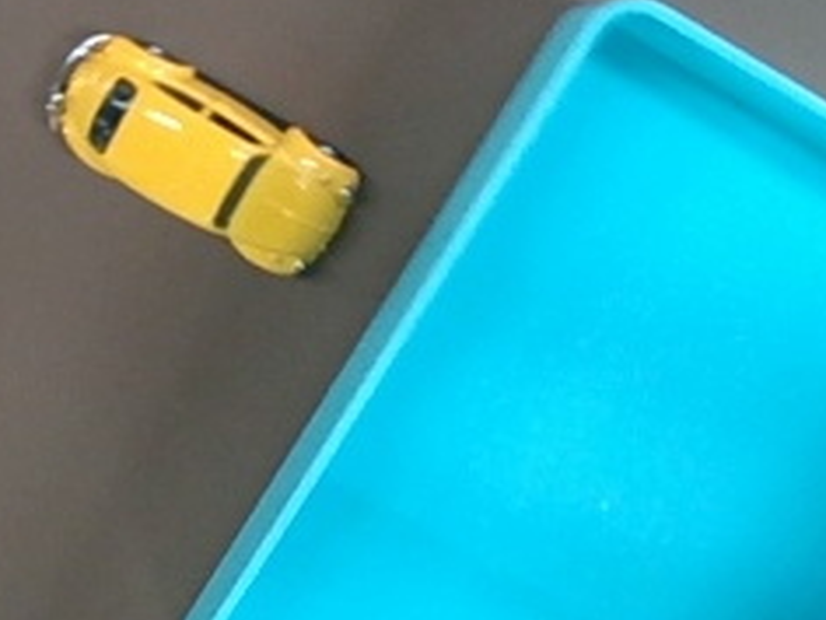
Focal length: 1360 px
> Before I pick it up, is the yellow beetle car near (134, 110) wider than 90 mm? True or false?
false
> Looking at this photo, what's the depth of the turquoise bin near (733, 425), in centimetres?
49.6 cm from the camera.
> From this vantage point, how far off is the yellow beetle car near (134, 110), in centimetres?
About 45.2 cm from the camera.
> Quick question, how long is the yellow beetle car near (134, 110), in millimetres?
around 109 mm
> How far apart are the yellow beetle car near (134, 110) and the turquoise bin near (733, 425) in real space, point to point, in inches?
Best guess: 9.7 in.
